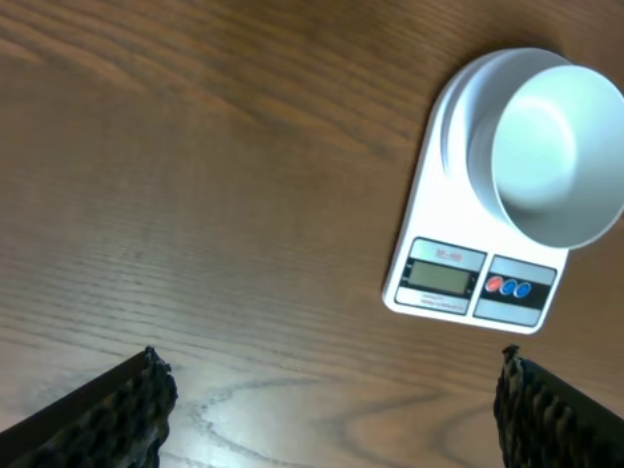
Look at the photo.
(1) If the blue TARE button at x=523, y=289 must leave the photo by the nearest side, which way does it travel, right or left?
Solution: Right.
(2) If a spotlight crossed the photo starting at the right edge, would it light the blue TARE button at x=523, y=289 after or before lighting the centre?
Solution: Before.
